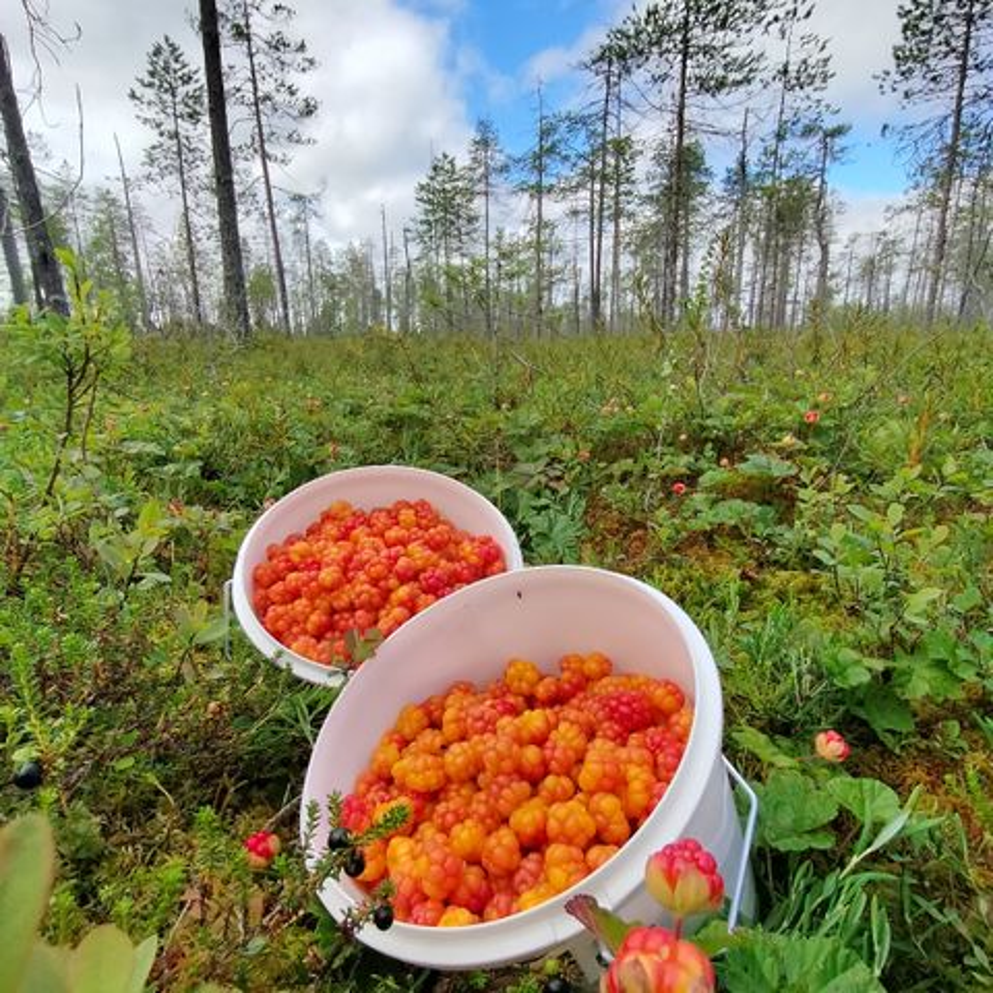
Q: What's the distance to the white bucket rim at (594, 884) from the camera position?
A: 0.348 meters
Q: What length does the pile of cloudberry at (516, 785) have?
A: 0.217 meters
